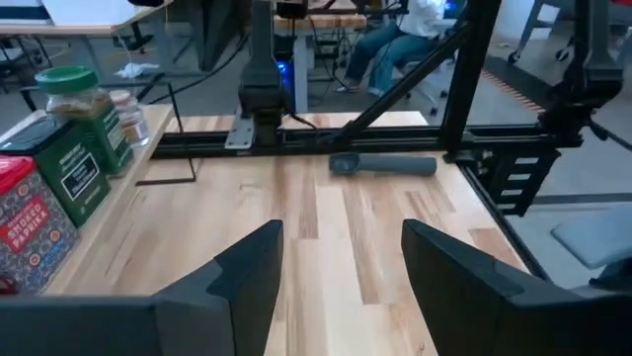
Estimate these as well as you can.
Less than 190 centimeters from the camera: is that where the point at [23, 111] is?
no

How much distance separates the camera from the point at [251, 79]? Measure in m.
0.550 meters

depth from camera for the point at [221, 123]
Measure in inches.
29.6 inches

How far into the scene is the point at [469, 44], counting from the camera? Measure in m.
0.523 meters

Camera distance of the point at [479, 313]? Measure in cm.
6.6 centimeters

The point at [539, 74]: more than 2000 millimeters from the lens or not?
yes

